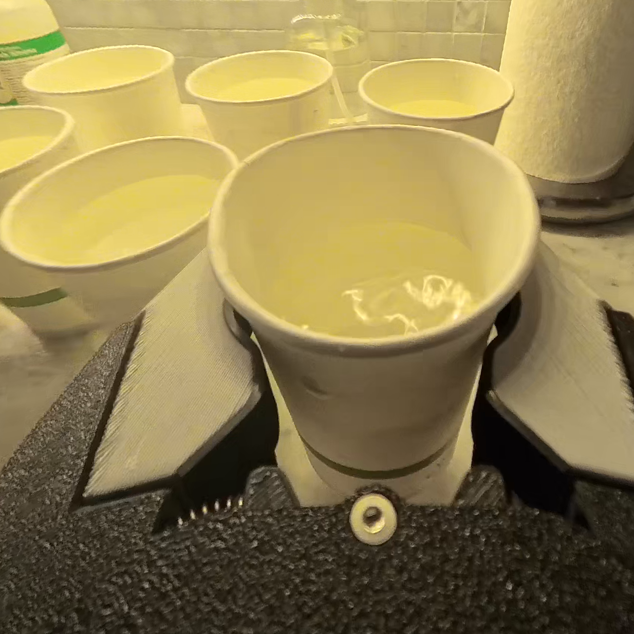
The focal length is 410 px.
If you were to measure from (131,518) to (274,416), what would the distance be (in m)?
0.025

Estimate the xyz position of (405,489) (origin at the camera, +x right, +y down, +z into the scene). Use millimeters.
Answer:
(34, 60, 158)

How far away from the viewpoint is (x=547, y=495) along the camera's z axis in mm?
65

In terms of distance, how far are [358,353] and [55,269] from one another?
11.9 centimetres

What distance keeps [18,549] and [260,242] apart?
81 mm

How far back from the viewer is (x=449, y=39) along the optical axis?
353 mm

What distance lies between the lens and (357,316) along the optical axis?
153mm

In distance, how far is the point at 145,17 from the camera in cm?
42.2

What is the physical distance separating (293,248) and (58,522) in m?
0.093

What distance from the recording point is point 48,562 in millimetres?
62

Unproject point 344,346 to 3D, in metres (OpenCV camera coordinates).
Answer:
(0.006, 0.004, 0.076)

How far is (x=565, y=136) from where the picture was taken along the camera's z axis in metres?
0.257

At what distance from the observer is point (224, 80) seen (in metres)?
0.271

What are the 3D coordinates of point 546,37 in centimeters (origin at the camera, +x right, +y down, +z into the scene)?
(15.0, -18.2, 22.4)

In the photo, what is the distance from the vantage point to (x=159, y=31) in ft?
1.406

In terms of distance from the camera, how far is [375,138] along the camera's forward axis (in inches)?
4.95
